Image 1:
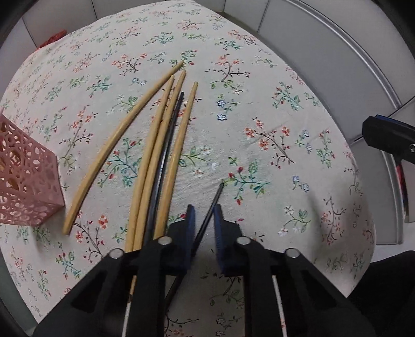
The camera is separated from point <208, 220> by 12.4 centimetres.
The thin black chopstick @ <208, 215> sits 12.4 centimetres from the camera.
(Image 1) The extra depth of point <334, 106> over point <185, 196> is 33.1 centimetres.
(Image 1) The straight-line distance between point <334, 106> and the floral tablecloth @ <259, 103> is 59.9 centimetres.
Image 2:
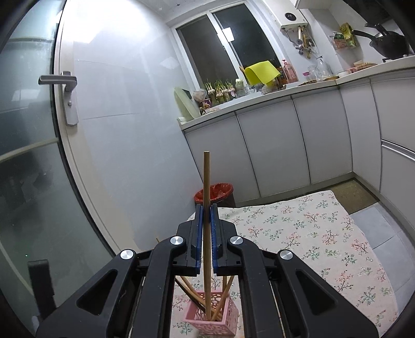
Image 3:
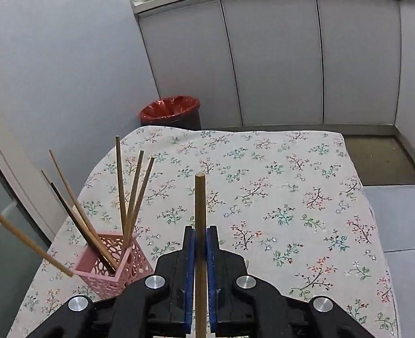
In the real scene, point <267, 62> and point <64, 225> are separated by 96.7 centimetres, point to point.
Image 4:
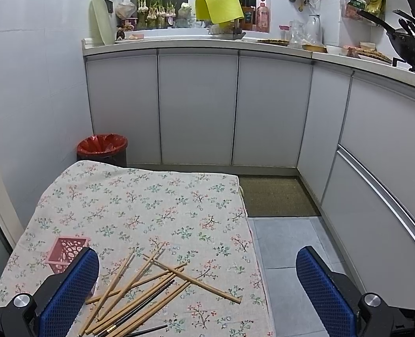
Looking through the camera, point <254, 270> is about 48.5 centimetres away.
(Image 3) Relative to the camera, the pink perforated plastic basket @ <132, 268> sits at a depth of 29.1 centimetres.
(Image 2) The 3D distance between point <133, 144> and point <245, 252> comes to 70.6 centimetres.
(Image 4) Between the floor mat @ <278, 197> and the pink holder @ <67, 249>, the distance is 108.6 centimetres.
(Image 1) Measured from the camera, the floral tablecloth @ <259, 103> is 15.8 centimetres away.
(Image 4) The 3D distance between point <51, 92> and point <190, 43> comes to 67.3 centimetres.
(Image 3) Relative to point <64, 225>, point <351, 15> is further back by 28.4 centimetres.
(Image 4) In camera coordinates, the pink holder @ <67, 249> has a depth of 42.4 centimetres.
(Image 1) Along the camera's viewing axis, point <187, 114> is 14.5 centimetres out.
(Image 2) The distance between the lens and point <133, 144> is 66.0 centimetres.
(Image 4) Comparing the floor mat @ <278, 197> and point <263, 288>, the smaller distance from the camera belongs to point <263, 288>.
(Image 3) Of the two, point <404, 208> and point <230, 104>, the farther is point <230, 104>.
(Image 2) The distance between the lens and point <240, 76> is 146.6 centimetres.
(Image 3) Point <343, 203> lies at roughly 39.1 centimetres from the camera.
